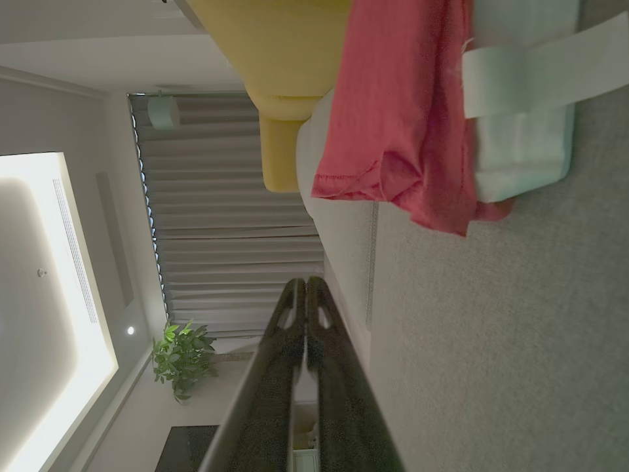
Estimate the distance between the camera and the surface at (x=87, y=39).
=> 5.1 feet
garment visible?
=> Yes
If I'm looking through this camera, how far away is the surface at (x=137, y=109)?
=> 11.1 feet
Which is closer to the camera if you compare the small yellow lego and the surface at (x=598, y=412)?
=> This image doesn't seem to have a small yellow lego in it.
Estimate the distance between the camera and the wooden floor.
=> No wooden floor in view, so I can't say.
